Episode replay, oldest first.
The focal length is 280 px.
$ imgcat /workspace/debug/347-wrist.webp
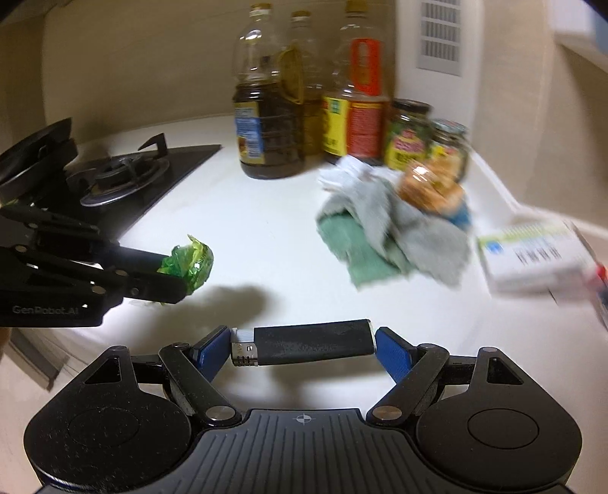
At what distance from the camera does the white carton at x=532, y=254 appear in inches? 8.3 inches.
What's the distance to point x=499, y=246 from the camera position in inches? 9.3 inches.
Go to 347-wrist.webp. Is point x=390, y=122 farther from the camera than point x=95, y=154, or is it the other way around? Point x=95, y=154.
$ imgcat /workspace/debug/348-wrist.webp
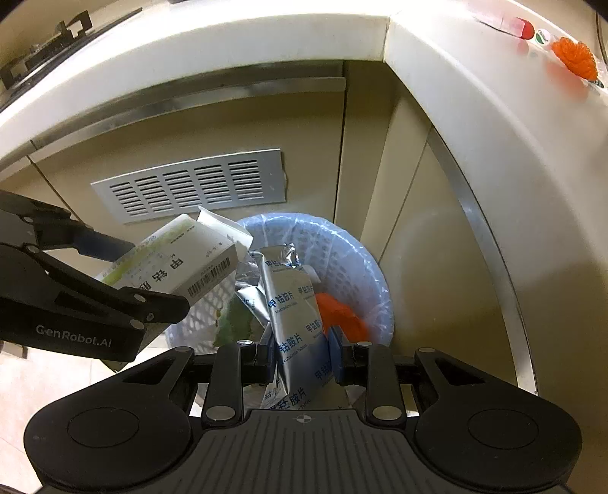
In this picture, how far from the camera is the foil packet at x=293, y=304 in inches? 5.4 inches.
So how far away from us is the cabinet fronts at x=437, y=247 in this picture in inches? 6.9 inches.
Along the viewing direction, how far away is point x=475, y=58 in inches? 3.8 inches.
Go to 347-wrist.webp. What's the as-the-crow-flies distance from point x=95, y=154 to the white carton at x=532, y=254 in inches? 41.4 inches.
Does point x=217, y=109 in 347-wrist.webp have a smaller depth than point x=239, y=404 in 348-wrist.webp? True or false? False.
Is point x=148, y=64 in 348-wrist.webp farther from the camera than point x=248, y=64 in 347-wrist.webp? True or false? False.
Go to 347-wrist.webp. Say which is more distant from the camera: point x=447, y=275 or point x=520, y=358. Point x=447, y=275.
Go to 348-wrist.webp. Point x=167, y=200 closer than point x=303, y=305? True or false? False.
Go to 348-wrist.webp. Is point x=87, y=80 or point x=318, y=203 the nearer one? Point x=87, y=80.
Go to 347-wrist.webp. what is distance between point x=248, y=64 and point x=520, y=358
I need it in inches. 18.3 inches.
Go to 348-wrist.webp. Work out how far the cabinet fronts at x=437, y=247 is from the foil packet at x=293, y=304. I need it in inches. 4.2 inches.
